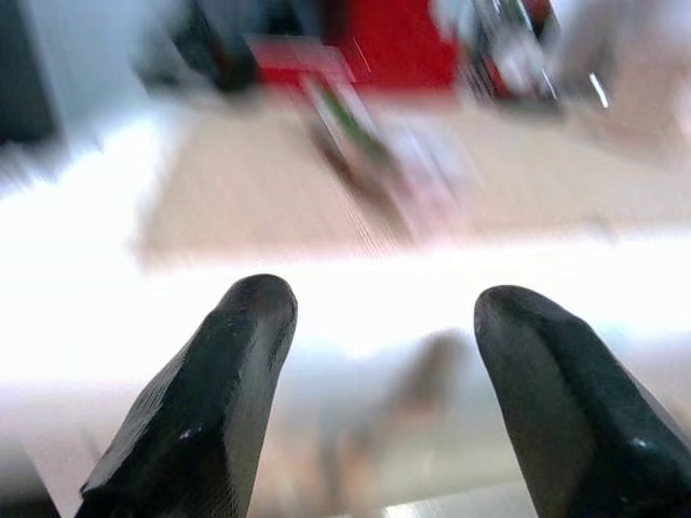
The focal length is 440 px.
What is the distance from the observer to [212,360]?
0.216 feet

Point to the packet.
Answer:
[356,134]

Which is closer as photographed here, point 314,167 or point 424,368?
point 424,368

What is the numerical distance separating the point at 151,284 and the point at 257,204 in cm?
6.7

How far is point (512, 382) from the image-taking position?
85mm

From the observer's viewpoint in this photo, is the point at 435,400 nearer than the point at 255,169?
Yes

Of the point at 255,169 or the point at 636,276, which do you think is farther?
the point at 255,169

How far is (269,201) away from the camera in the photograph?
197 millimetres

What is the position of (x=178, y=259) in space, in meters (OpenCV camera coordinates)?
(-0.059, 0.000, 0.151)

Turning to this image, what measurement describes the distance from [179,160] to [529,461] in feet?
0.689

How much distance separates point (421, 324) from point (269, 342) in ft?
0.175

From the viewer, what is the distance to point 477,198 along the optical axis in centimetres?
21.5

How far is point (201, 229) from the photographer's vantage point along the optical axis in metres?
0.171

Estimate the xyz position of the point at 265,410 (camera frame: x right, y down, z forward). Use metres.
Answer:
(-0.015, 0.027, 0.080)

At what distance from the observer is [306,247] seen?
0.166 meters

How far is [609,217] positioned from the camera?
21.3 cm

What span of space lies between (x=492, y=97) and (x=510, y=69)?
0.318ft

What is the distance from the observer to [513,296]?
9.2 centimetres
